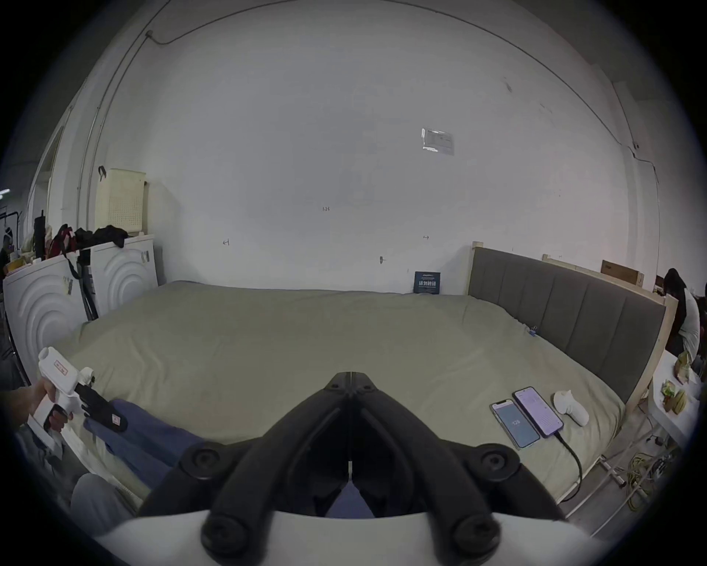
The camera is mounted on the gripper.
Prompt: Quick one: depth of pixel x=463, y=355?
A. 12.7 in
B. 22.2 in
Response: B. 22.2 in

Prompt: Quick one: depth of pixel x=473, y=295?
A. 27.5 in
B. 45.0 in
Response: B. 45.0 in

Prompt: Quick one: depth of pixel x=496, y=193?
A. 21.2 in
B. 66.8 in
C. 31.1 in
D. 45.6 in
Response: D. 45.6 in

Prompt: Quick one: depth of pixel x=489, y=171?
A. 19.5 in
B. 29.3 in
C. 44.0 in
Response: C. 44.0 in

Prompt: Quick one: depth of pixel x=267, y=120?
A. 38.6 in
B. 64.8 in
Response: A. 38.6 in

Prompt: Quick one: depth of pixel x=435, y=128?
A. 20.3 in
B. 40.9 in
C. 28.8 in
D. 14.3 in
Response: B. 40.9 in

